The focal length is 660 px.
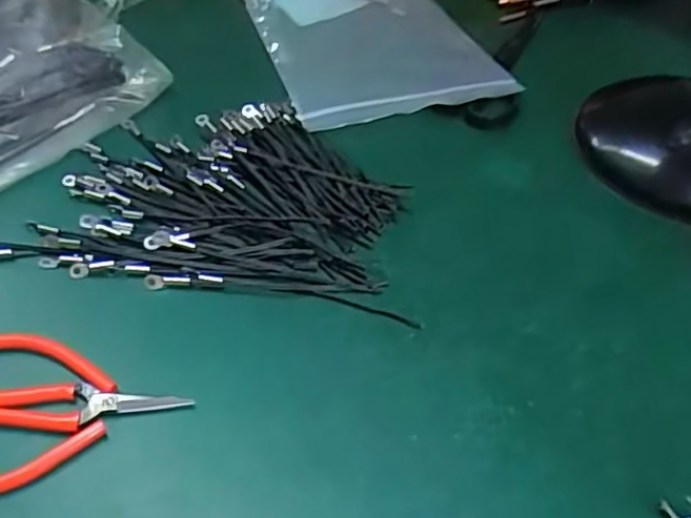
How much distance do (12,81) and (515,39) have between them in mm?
365

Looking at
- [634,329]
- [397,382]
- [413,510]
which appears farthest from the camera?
[634,329]

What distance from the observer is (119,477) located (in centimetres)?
27.3

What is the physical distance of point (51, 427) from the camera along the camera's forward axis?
10.99 inches

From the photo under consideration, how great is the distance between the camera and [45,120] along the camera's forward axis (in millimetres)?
392

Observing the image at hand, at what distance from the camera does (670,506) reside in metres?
0.278

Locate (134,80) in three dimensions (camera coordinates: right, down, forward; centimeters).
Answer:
(-13.9, -11.8, 42.4)

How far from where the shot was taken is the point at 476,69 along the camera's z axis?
470 mm

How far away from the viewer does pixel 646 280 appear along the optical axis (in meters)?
0.370

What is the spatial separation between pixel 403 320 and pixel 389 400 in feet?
0.150

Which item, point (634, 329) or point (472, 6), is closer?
point (634, 329)

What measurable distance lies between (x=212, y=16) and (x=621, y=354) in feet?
1.220

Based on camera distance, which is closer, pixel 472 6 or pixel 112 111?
pixel 112 111

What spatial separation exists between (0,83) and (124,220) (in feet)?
0.376

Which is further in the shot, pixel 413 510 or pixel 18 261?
pixel 18 261

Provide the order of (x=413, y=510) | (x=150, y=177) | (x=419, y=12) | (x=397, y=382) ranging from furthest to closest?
(x=419, y=12), (x=150, y=177), (x=397, y=382), (x=413, y=510)

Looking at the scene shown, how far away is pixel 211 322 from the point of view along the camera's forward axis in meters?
0.323

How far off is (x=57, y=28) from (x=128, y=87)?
0.180ft

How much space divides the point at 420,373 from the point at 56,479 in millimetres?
166

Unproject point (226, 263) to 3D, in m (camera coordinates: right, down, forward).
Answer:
(-0.063, 0.002, 0.346)

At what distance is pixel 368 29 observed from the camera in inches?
20.44

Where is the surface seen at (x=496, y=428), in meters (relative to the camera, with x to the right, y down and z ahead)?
(0.067, 0.075, 0.300)

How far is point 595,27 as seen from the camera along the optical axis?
1.774ft
